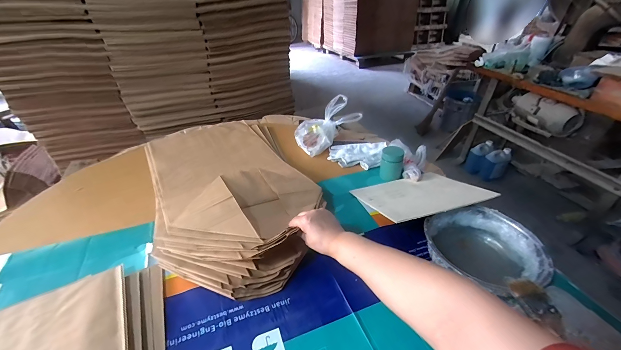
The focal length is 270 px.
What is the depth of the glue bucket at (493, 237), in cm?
56.3
